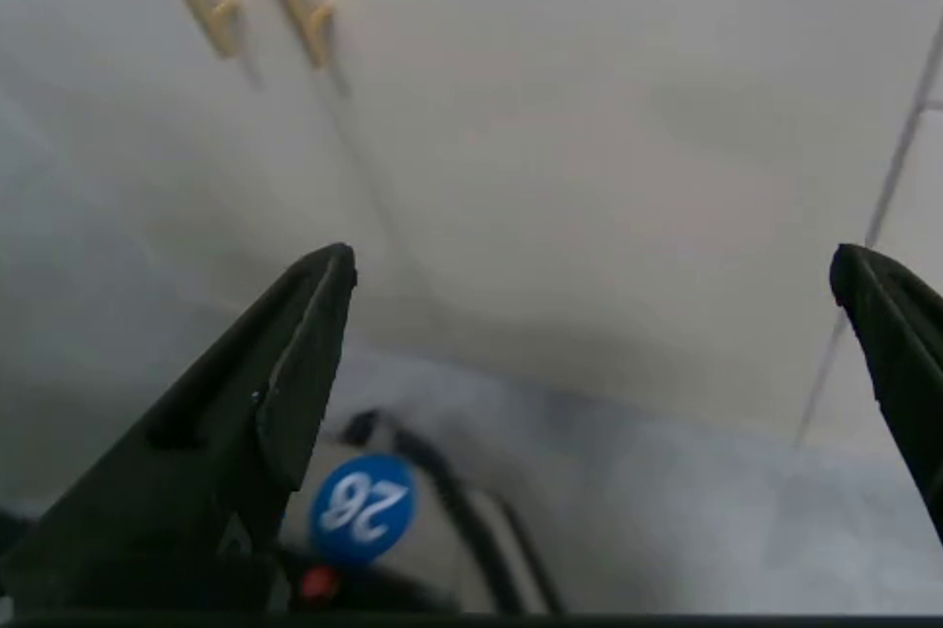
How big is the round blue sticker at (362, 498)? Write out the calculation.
Actual size ~ 9.4 cm
Edge pixels: (357, 565), (365, 458)
Apparent size = sqrt((365 - 357)**2 + (565 - 458)**2) = 107 px
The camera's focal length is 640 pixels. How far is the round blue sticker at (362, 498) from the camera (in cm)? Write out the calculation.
Depth = focal length * actual size / apparent size = 640 * 9.4 / 107 = 56.2 cm
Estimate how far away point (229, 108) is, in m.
0.536
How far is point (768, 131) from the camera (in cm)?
36.8
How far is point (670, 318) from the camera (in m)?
0.561
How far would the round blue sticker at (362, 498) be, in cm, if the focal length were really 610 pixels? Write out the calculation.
Depth = focal length * actual size / apparent size = 610 * 9.4 / 107 = 53.6 cm
